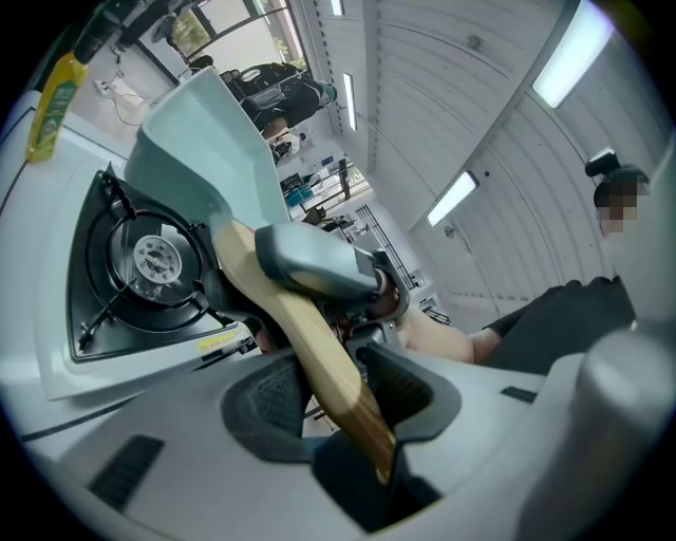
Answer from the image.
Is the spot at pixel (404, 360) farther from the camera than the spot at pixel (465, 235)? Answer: No
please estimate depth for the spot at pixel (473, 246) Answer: Roughly 2.02 metres from the viewpoint.
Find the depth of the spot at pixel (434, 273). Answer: That's 3.39 metres.
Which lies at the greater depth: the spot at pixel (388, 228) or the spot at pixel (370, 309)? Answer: The spot at pixel (388, 228) is more distant.
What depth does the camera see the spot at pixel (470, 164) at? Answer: The depth is 1.28 metres.
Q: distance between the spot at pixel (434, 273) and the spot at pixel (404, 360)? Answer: Estimated: 3.98 metres.
